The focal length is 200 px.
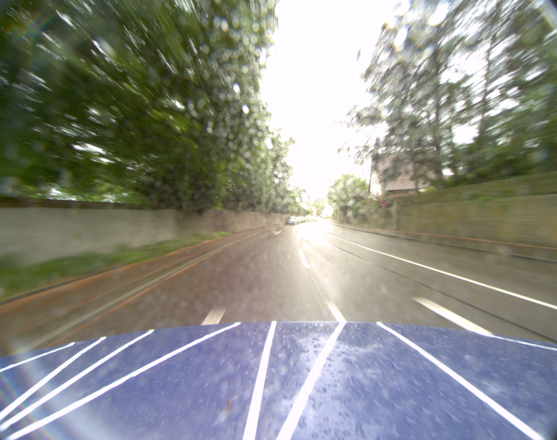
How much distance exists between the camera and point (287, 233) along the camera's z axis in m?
18.9

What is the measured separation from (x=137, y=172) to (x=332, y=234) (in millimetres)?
14666

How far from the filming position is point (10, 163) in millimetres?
4496

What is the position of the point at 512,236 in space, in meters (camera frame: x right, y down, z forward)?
(9.94, 0.69, 8.93)

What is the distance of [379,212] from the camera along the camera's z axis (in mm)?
20618

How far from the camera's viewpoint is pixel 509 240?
355 inches

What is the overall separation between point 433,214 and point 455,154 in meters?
3.69

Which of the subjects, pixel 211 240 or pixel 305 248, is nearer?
pixel 305 248

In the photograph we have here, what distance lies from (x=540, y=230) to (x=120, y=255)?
15711 millimetres

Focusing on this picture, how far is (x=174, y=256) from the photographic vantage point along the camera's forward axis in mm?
8817

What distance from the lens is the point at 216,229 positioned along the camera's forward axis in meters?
17.5

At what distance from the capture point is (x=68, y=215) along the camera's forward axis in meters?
6.91

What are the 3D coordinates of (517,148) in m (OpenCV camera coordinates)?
(10.20, -3.06, 8.95)

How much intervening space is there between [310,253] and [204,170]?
8595mm

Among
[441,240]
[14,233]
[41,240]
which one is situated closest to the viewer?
[14,233]

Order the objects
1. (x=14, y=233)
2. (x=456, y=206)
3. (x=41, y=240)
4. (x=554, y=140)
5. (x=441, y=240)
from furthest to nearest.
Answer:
(x=441, y=240) → (x=456, y=206) → (x=554, y=140) → (x=41, y=240) → (x=14, y=233)

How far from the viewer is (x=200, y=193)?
45.8ft

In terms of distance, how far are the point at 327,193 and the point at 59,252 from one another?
130ft

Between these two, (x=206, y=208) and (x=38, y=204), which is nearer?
(x=38, y=204)

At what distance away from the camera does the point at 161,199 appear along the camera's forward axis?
12030 millimetres

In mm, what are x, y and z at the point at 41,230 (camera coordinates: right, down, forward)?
(-7429, 323, 6233)

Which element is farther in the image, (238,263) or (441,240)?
(441,240)

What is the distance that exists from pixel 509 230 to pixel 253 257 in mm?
11081
